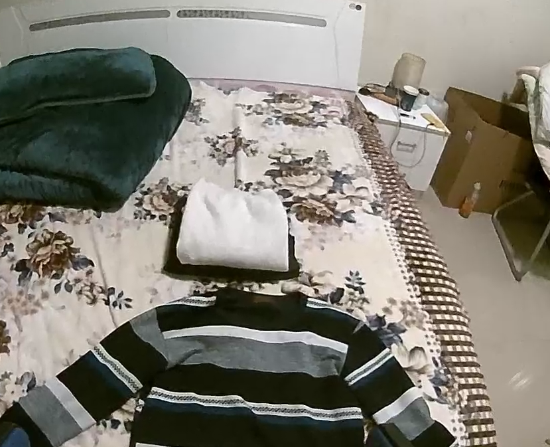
> I'm trying to figure out how much farther back the folded dark green blanket at (53, 128) is than pixel (243, 372). Any idea?
About 1.0 feet
> Distance from camera to pixel (434, 181) minus distance to pixel (208, 437): what is it?
About 5.1 feet
> camera distance: pixel (442, 18) less than pixel (110, 144)? Write 1 for yes and 0 for no.
0
> Is distance camera to pixel (58, 9) smaller than 3 feet? Write 1 for yes and 0 for no.
0
> How far back from the lens is pixel (206, 76)?
About 6.0 feet
